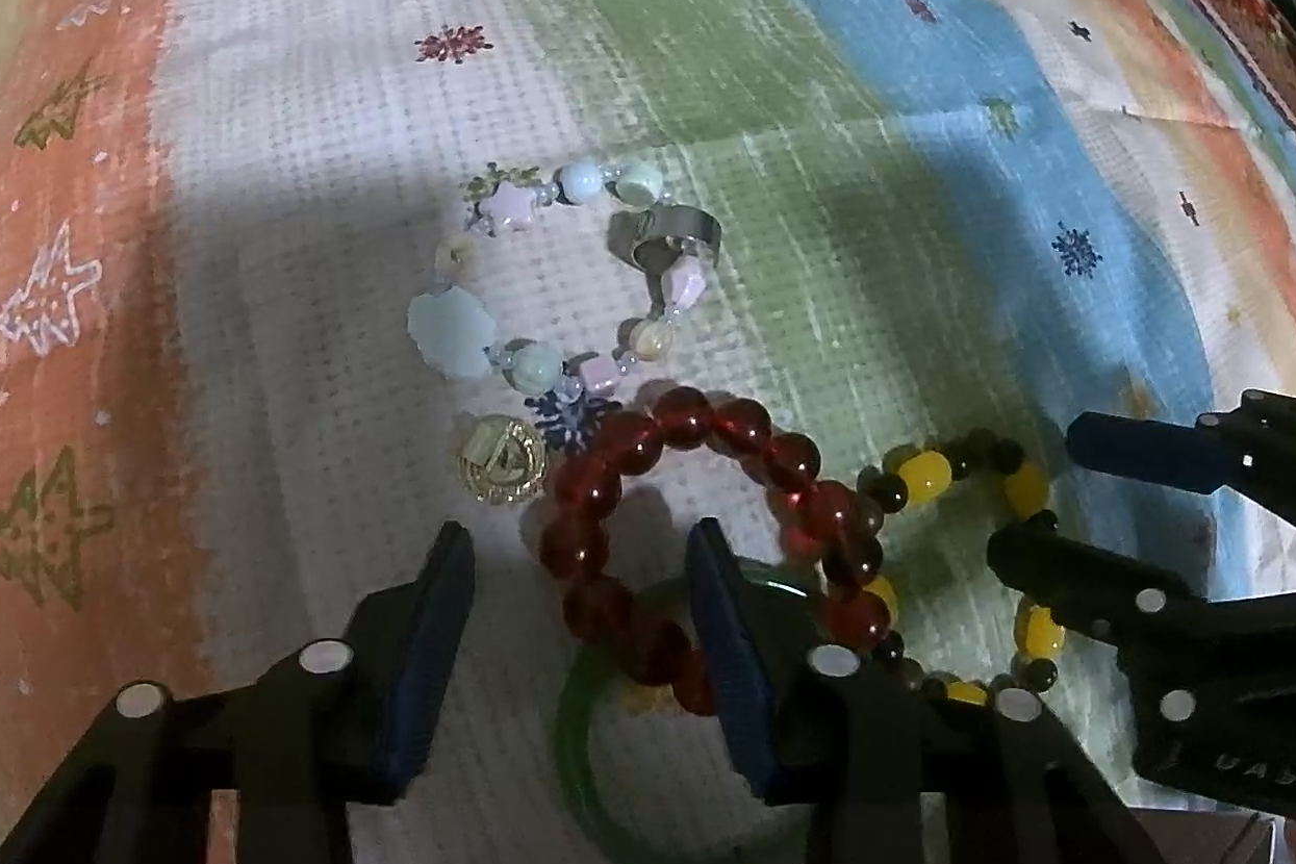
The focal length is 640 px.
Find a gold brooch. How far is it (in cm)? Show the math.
Pixel: (501, 460)
Edges: (457, 459), (547, 459)
Apparent size = 547 - 457 = 90 px
Real size ≈ 1.9 cm
Depth = focal length × real size / apparent size = 640 × 1.9 / 90 = 13.5 cm
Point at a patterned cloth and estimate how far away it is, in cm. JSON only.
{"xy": [90, 408], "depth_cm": 12.2}
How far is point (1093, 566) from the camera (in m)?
0.103
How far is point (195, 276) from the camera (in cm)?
13.7
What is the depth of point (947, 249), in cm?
16.8
